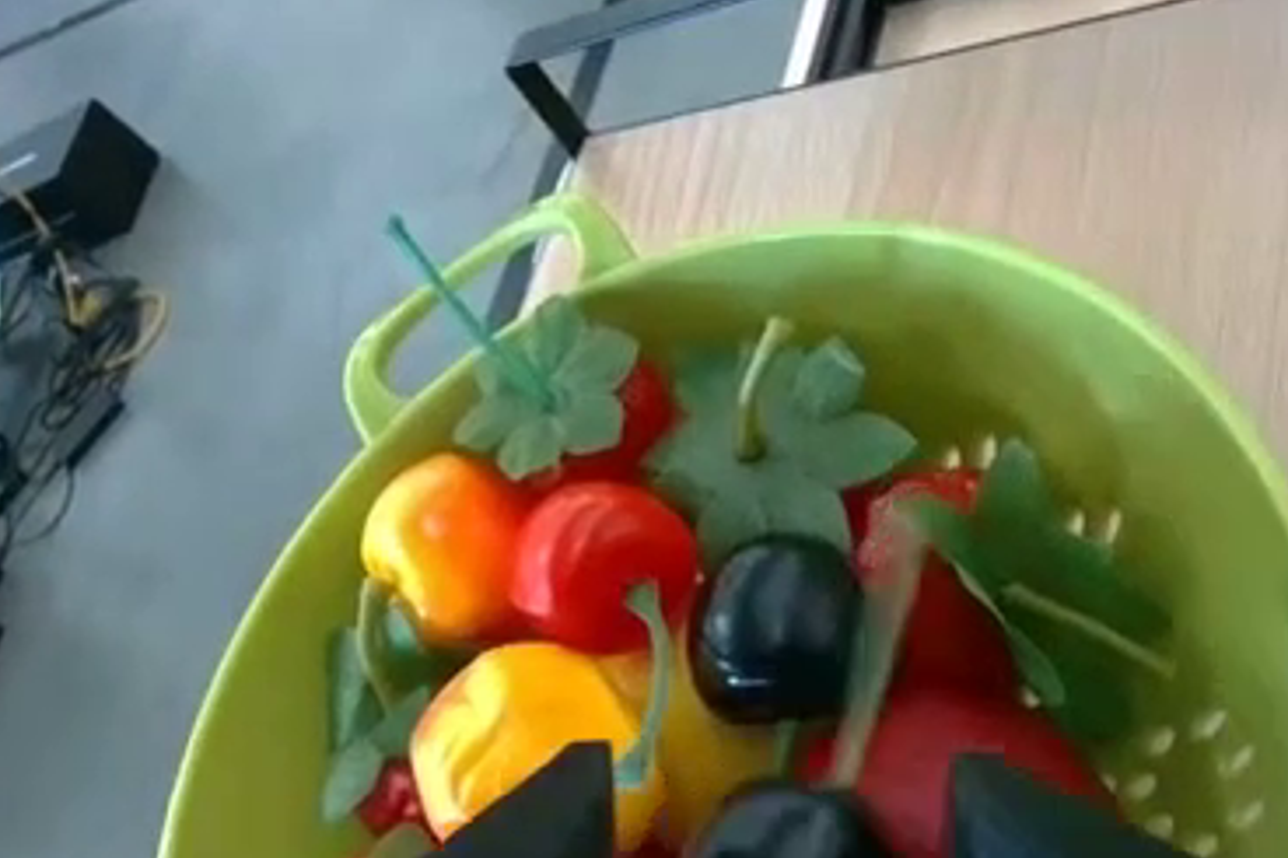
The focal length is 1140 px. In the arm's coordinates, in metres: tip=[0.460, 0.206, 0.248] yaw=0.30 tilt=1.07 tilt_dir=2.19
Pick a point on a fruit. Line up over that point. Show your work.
Fruit: at (705, 761)
Going straight down, the gripper lands at: (793, 802)
Error right in the image: about -0.021 m
Error up in the image: about 0.020 m
Image right, in the arm's axes = (cos(yaw), sin(yaw)) = (cos(0.30), sin(0.30)) = (0.955, 0.296)
Image up, in the arm's axes = (-sin(yaw), cos(yaw)) = (-0.296, 0.955)
Move = error right * image right + error up * image up = -0.021 * (0.955, 0.296) + 0.020 * (-0.296, 0.955) = (-0.026, 0.013) m
Goal = tip + move = (0.460, 0.206) + (-0.026, 0.013) = (0.434, 0.219) m
Distance to move = sqrt((-0.026)^2 + 0.013^2) = 0.029 m
Lined up before the move (within 0.02 m)? 0.029 >= 0.02, so no
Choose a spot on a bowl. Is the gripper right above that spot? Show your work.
Bowl: at (1230, 621)
Going straight down, the gripper lands at: (793, 802)
Error right in the image: about 0.042 m
Error up in the image: about 0.024 m
Image right, in the arm's axes = (cos(yaw), sin(yaw)) = (cos(0.30), sin(0.30)) = (0.955, 0.296)
Image up, in the arm's axes = (-sin(yaw), cos(yaw)) = (-0.296, 0.955)
Move = error right * image right + error up * image up = 0.042 * (0.955, 0.296) + 0.024 * (-0.296, 0.955) = (0.033, 0.035) m
Goal = tip + move = (0.460, 0.206) + (0.033, 0.035) = (0.493, 0.241) m
Distance to move = sqrt(0.033^2 + 0.035^2) = 0.048 m
Lined up (within 0.02 m)? 0.048 >= 0.02, so no
